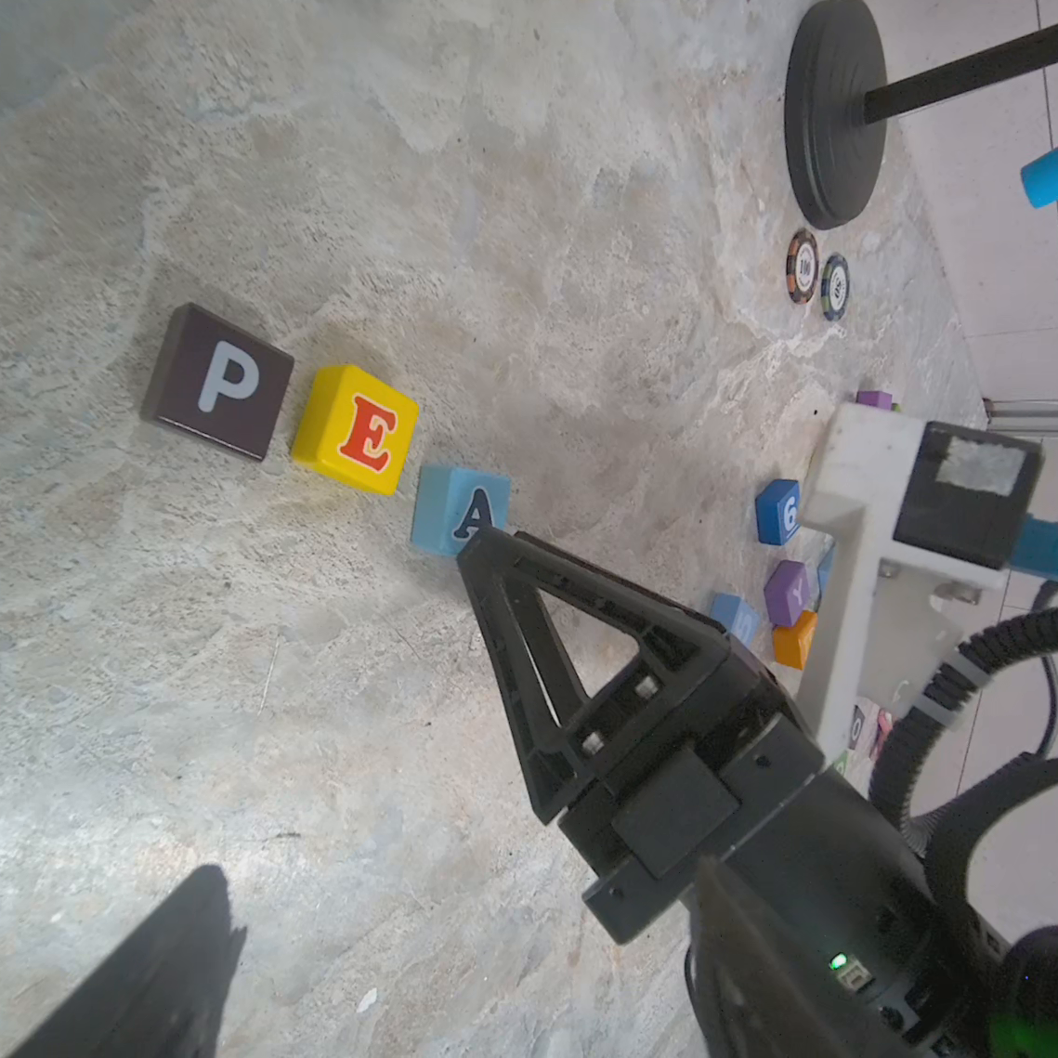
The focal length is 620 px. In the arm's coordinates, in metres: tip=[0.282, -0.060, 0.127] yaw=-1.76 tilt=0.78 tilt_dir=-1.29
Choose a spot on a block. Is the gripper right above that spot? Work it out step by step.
Block: at (358, 421)
Where the gripper would land: (205, 671)
Gap right in the image ~ 0.040 m
Gap up in the image ~ 0.067 m
Image right, in the arm's axes = (cos(yaw), sin(yaw)) = (cos(-1.76), sin(-1.76)) = (-0.188, -0.982)
Image up, in the arm's axes = (-sin(yaw), cos(yaw)) = (0.982, -0.188)
Move = gap right * image right + gap up * image up = 0.040 * (-0.188, -0.982) + 0.067 * (0.982, -0.188) = (0.058, -0.052) m
Target = tip + move = (0.282, -0.060) + (0.058, -0.052) = (0.340, -0.112) m
Distance to move = sqrt(0.058**2 + (-0.052)**2) = 0.078 m
Lined up (within 0.02 m)? 0.078 >= 0.02, so no
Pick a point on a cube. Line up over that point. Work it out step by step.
Cube: at (463, 498)
Where the gripper would land: (205, 671)
Gap right in the image ~ 0.083 m
Gap up in the image ~ 0.042 m
Image right, in the arm's axes = (cos(yaw), sin(yaw)) = (cos(-1.76), sin(-1.76)) = (-0.188, -0.982)
Image up, in the arm's axes = (-sin(yaw), cos(yaw)) = (0.982, -0.188)
Move = gap right * image right + gap up * image up = 0.083 * (-0.188, -0.982) + 0.042 * (0.982, -0.188) = (0.026, -0.089) m
Target = tip + move = (0.282, -0.060) + (0.026, -0.089) = (0.308, -0.149) m
Distance to move = sqrt(0.026**2 + (-0.089)**2) = 0.093 m
Lined up before moving (within 0.02 m)? 0.093 >= 0.02, so no
